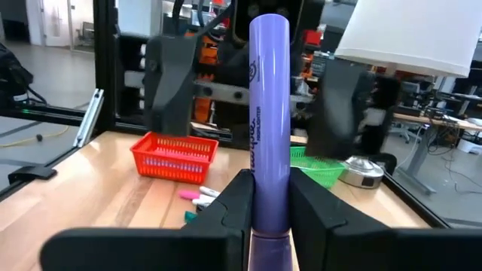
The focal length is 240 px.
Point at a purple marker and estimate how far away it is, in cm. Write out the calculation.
Pixel: (269, 113)
Edge pixels: (250, 142), (289, 142)
Apparent size = 289 - 250 = 39 px
Physical size ~ 1.5 cm
Depth = focal length * physical size / apparent size = 240 * 1.5 / 39 = 9.2 cm
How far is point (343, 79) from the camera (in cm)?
13.4
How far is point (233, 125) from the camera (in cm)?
18.3
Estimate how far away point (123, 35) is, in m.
0.155
